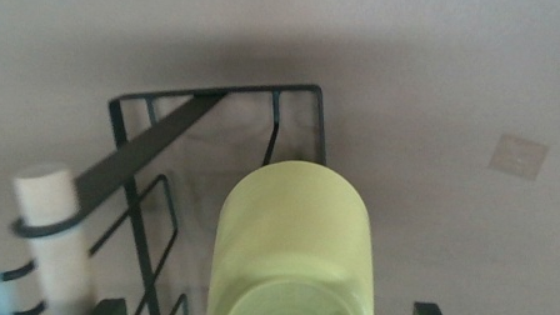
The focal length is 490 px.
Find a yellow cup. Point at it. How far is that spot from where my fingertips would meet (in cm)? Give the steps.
Where the fingertips would meet: at (275, 313), depth ≈ 16.4 cm
Yellow cup: at (293, 273), depth ≈ 15.2 cm
Forward = object depth − fingertip depth = 15.2 − 16.4 = -1.2 cm
Right of the fingertips ≈ 0.6 cm
Down from the fingertips ≈ -1.7 cm
Total distance = √(forward² + right² + down²) = √((-1.2)² + 0.6² + (-1.7)²) = 2.2 cm
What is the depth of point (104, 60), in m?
0.296
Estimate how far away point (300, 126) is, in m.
0.295
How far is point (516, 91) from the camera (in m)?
0.277
